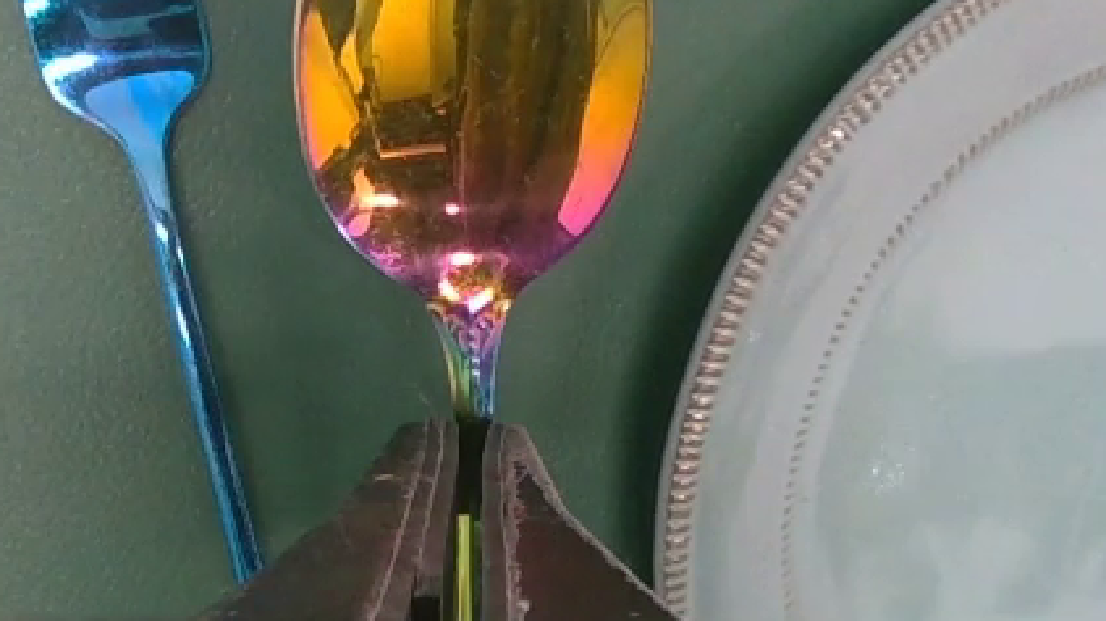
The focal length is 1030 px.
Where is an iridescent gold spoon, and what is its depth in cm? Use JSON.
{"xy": [473, 1], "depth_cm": 11.8}
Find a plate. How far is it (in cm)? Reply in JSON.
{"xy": [1015, 389], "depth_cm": 20.4}
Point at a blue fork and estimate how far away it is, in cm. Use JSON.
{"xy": [114, 14], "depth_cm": 14.6}
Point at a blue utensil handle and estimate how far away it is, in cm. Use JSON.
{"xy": [148, 158], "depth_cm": 15.2}
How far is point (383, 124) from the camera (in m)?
0.122
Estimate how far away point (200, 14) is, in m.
0.150
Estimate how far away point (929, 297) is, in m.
0.191
